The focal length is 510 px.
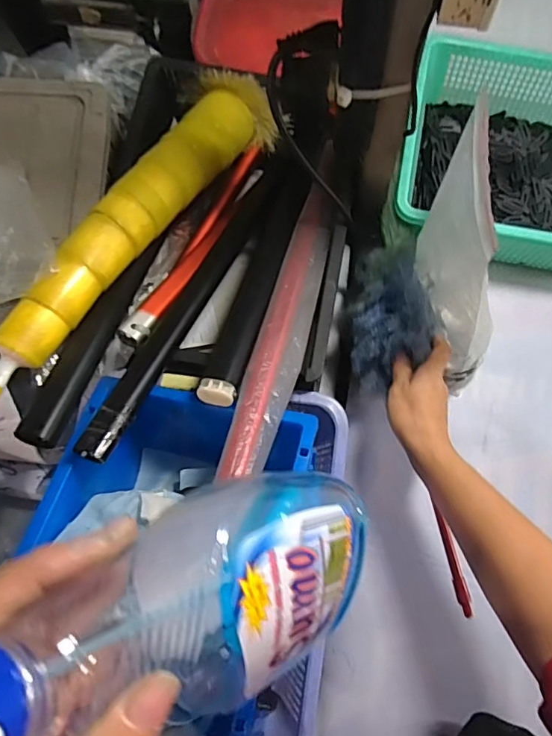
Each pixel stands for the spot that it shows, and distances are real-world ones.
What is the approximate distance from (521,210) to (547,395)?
229mm

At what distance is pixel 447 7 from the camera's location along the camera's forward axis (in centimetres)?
33.0

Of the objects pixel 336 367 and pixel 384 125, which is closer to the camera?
pixel 384 125

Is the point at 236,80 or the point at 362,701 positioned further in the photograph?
the point at 236,80

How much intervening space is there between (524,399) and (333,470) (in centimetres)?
25.6

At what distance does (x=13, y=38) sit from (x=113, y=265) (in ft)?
1.434

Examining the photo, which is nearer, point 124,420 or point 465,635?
point 124,420

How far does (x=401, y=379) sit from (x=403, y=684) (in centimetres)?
31.9

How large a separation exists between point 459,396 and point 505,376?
5.8 centimetres

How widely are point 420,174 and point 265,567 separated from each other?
57.5 cm

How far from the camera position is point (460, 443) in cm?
56.9

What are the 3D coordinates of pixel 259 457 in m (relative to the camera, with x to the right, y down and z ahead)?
(-0.011, 0.073, 0.402)

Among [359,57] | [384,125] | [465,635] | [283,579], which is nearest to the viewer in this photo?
[283,579]

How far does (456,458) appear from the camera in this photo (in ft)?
1.377

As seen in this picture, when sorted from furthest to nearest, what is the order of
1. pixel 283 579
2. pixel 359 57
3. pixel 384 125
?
pixel 384 125
pixel 359 57
pixel 283 579

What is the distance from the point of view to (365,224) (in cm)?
56.8

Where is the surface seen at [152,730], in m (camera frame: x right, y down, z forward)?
(-0.033, 0.099, 0.135)

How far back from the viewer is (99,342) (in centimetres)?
48.9

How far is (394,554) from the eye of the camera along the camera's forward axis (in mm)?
535

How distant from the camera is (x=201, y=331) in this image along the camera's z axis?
0.607 m

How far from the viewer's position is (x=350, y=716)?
0.489 metres

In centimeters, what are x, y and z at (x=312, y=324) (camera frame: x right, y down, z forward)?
(3.7, -3.9, 48.8)

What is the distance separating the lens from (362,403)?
1.865 ft
